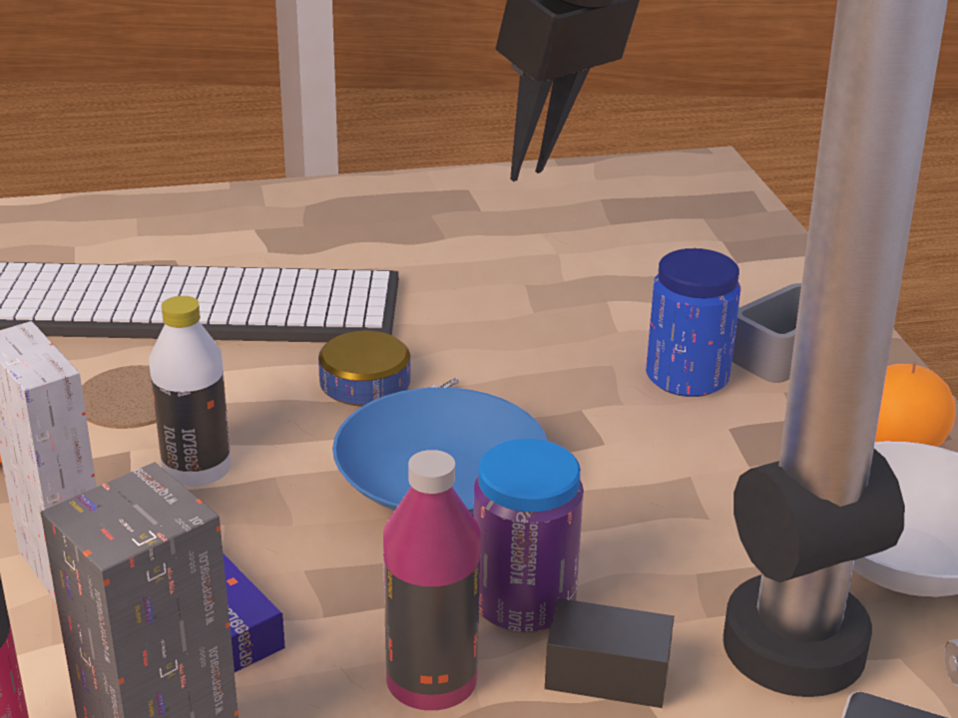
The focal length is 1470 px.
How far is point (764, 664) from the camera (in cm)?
102.9
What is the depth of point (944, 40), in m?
4.29
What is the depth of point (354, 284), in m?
1.50
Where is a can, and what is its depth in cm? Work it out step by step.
Location: (363, 367)
Opposite edges: (318, 368), (409, 368)
Size in pixels = 409 − 318 = 91 px
Actual size ≈ 8.3 cm
Distance = focal length × actual size ÷ size in pixels = 1470 × 8.3 ÷ 91 = 134.1 cm
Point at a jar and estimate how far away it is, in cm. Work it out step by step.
Location: (693, 322)
Opposite edges: (687, 396), (700, 248)
Size in pixels = √((700 − 687)² + (396 − 248)²) = 149 px
Actual size ≈ 13.7 cm
Distance = focal length × actual size ÷ size in pixels = 1470 × 13.7 ÷ 149 = 135.2 cm
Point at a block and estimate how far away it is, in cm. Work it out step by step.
Location: (609, 652)
Opposite edges: (547, 643), (668, 662)
Size in pixels = √((668 − 547)² + (662 − 643)²) = 122 px
Actual size ≈ 8.4 cm
Distance = focal length × actual size ÷ size in pixels = 1470 × 8.4 ÷ 122 = 101.2 cm
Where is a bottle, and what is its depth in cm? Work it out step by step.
Location: (431, 589)
Opposite edges: (384, 580), (479, 580)
Size in pixels = 479 − 384 = 95 px
Actual size ≈ 6.3 cm
Distance = focal length × actual size ÷ size in pixels = 1470 × 6.3 ÷ 95 = 97.5 cm
